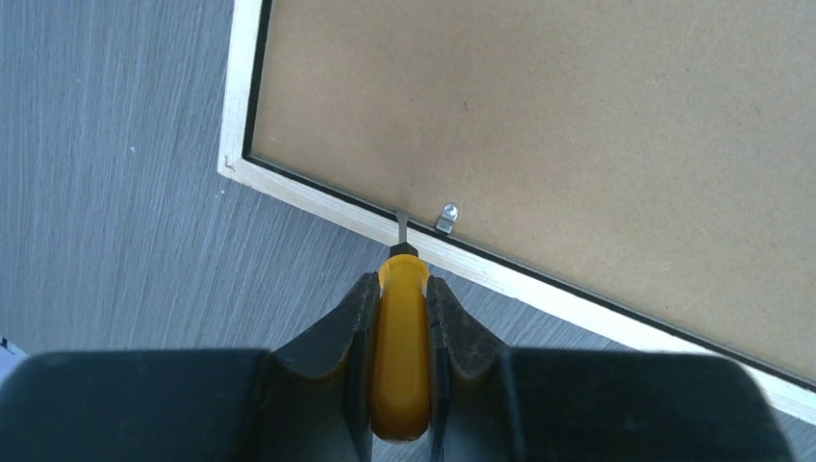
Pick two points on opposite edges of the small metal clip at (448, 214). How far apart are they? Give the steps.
True size ≈ 1.6 cm
Edge pixels: (442, 232), (453, 203)
Size in the image = √((453 - 442)² + (232 - 203)²) = 31 px
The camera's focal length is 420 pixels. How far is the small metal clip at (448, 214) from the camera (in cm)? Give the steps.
Depth = focal length · true size / size in the image = 420 · 1.6 / 31 = 21.7 cm
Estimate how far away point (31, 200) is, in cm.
32.3
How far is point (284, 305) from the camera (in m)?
0.283
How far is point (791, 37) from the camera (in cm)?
15.3
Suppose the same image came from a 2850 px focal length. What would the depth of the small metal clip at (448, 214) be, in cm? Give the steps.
Depth = focal length · true size / size in the image = 2850 · 1.6 / 31 = 147.1 cm
